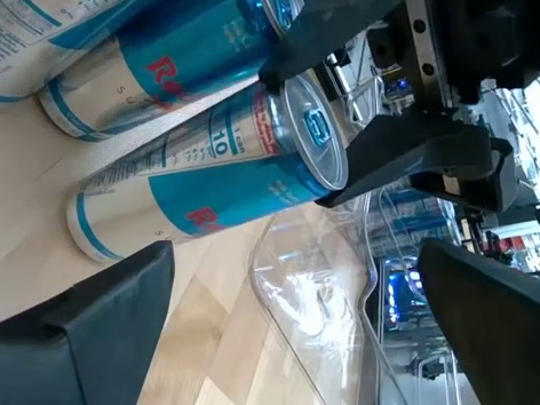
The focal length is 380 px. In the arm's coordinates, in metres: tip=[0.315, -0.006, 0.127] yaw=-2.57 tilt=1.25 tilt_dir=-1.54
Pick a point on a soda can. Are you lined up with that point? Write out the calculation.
Soda can: at (252, 159)
Where the gripper would land, going straight down: (37, 327)
Error right in the image: about -0.004 m
Error up in the image: about 0.042 m
Image right, in the arm's axes = (cos(yaw), sin(yaw)) = (cos(-2.57), sin(-2.57)) = (-0.841, -0.541)
Image up, in the arm's axes = (-sin(yaw), cos(yaw)) = (0.541, -0.841)
Move = error right * image right + error up * image up = -0.004 * (-0.841, -0.541) + 0.042 * (0.541, -0.841) = (0.026, -0.033) m
Goal = tip + move = (0.315, -0.006) + (0.026, -0.033) = (0.341, -0.039) m
Length of the move = sqrt(0.026^2 + (-0.033)^2) = 0.042 m
Lined up (within 0.02 m)? 0.042 >= 0.02, so no
